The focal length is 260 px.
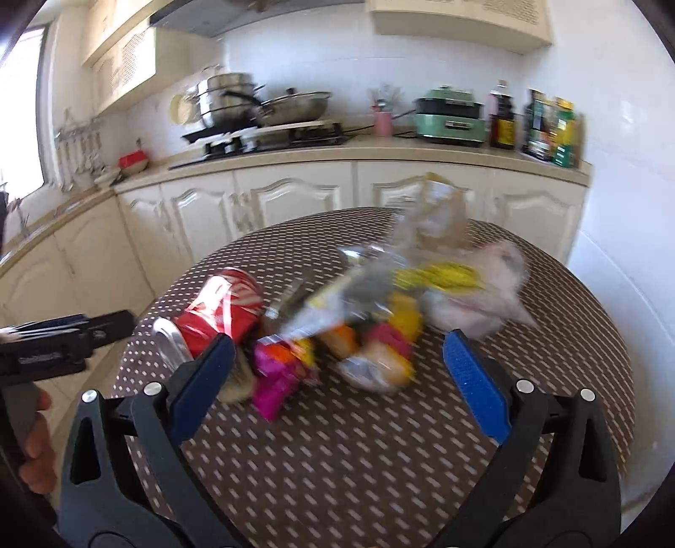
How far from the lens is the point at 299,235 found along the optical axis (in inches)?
15.85

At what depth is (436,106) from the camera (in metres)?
0.685

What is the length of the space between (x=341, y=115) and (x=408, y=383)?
1.236 m

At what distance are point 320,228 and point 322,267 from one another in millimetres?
116

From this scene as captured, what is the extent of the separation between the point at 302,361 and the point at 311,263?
0.173m

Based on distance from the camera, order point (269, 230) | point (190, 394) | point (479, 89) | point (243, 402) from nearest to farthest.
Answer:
point (190, 394) → point (243, 402) → point (269, 230) → point (479, 89)

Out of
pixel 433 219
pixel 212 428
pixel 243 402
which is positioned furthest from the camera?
pixel 433 219

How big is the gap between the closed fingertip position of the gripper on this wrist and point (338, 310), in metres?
0.050

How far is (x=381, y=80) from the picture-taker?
3.275ft

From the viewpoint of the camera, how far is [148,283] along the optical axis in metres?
1.232

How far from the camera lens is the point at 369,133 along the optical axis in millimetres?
1127

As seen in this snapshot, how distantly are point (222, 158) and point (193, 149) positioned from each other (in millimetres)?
805

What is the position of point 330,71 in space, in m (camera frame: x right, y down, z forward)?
(-0.044, -0.912, 1.015)

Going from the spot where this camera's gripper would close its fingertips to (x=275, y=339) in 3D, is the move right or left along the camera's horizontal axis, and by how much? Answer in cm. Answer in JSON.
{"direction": "left", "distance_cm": 4.8}

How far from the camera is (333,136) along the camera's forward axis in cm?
94.9

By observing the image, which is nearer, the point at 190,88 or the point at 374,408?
the point at 374,408

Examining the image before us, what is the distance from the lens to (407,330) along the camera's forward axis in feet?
0.637

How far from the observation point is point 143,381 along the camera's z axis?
169 millimetres

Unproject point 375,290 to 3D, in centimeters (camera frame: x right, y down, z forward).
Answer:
(2.7, 2.2, 19.2)

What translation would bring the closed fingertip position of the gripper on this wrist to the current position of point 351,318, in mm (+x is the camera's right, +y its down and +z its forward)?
(7, 4, 50)

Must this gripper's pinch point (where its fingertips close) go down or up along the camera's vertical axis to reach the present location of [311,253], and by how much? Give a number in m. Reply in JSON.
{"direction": "up", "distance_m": 0.046}

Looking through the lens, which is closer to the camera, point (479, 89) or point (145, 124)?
point (479, 89)

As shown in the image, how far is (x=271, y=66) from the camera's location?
103.7 centimetres

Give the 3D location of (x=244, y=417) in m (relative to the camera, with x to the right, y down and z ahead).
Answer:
(-0.068, 0.113, 0.154)

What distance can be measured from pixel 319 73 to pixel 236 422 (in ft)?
4.435

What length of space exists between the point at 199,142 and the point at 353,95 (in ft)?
2.430

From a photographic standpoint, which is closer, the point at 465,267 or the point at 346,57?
the point at 465,267
